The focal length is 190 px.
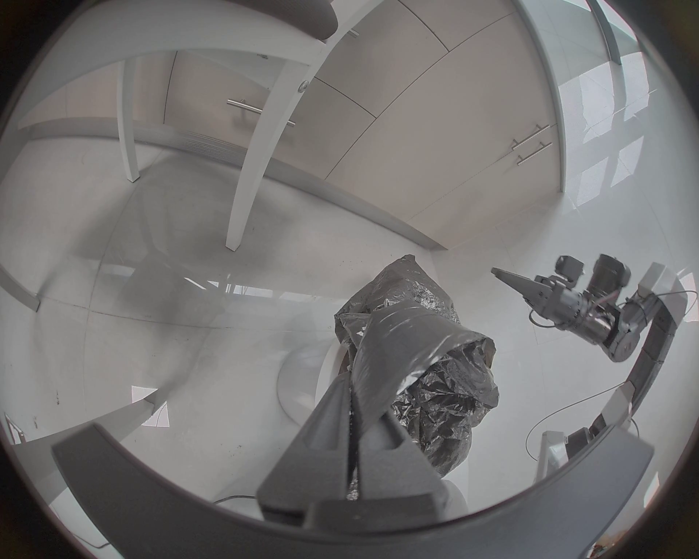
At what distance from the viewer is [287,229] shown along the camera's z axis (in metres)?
0.501

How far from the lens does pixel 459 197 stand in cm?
60.3

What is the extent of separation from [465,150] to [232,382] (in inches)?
31.43

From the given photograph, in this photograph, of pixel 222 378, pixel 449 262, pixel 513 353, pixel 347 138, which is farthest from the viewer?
pixel 449 262

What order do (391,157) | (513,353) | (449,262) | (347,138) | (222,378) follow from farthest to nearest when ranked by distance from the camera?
(449,262) > (513,353) > (391,157) > (347,138) > (222,378)

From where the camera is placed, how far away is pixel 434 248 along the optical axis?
3.427 ft

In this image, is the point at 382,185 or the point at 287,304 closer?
the point at 287,304

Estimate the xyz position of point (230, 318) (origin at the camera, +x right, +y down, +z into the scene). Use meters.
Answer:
(-0.238, 0.078, 0.337)

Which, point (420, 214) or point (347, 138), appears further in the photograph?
point (420, 214)

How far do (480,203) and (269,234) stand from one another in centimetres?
77.1

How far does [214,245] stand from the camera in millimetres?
362

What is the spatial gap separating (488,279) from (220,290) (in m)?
1.037

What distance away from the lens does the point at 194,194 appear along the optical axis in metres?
0.360

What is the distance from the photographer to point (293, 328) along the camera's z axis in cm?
41.5

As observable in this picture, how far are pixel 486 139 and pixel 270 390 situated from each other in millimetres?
824

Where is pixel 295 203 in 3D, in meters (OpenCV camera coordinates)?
(-0.168, -0.240, 0.557)

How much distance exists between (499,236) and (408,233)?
18.14 inches

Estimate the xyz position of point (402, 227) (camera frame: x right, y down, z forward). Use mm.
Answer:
(245, -245, 842)

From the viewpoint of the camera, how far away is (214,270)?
1.140 ft

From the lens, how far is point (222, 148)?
39.2cm

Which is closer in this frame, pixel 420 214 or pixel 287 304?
pixel 287 304

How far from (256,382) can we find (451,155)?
29.32 inches

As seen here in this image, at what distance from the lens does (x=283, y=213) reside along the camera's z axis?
1.682 feet
